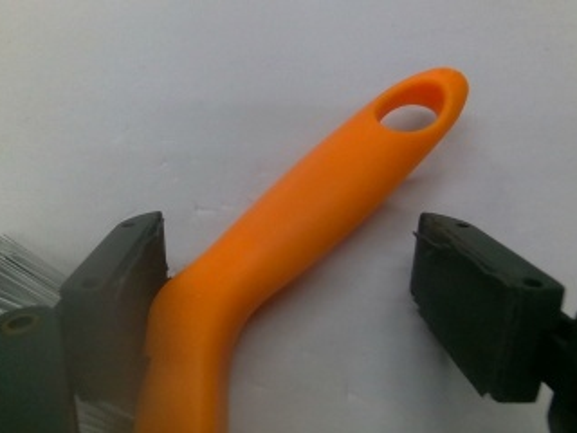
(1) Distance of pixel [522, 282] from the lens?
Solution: Approx. 2.6 inches
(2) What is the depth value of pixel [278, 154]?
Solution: Approx. 5.0 inches
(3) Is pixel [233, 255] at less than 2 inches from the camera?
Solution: No
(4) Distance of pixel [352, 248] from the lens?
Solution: Approx. 4.4 inches
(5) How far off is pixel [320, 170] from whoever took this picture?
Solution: Approx. 3.5 inches
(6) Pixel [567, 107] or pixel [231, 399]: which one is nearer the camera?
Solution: Pixel [231, 399]
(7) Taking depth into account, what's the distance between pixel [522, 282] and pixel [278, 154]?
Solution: Approx. 3.1 inches
